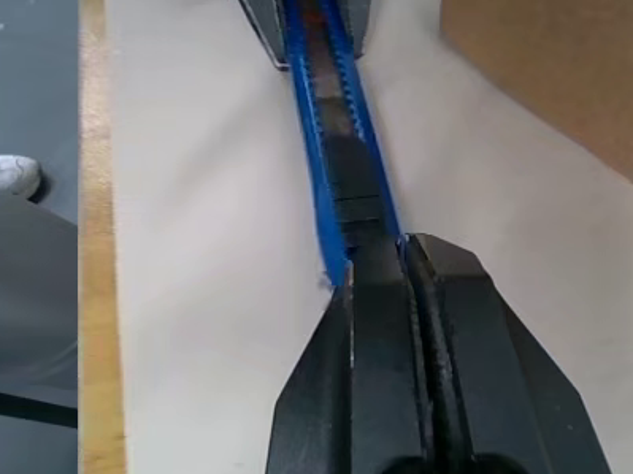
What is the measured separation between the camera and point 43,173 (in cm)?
94.3

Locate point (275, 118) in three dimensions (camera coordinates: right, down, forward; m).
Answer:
(-0.011, -0.032, 0.169)

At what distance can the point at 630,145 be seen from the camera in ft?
0.430

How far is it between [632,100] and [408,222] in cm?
5.5

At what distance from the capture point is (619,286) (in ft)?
0.421

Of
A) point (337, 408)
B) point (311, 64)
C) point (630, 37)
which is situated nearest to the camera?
point (337, 408)

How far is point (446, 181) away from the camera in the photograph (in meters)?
0.148

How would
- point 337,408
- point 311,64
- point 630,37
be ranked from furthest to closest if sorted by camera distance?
point 311,64, point 630,37, point 337,408

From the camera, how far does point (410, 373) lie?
0.063 m

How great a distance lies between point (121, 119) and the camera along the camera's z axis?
172mm

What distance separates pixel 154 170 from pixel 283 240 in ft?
0.131

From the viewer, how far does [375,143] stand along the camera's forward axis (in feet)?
0.464

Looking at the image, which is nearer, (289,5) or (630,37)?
(630,37)

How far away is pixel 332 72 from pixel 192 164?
1.67 inches

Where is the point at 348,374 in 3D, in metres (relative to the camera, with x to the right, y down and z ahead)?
(0.003, 0.014, 0.064)

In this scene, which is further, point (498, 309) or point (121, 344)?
point (121, 344)

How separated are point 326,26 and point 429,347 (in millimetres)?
114

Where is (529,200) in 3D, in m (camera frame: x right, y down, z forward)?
(0.049, -0.008, 0.142)

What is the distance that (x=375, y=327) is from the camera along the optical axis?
0.223 ft

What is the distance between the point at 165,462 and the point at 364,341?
73 millimetres

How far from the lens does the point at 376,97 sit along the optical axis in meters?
0.167

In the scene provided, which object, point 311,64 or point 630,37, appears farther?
point 311,64
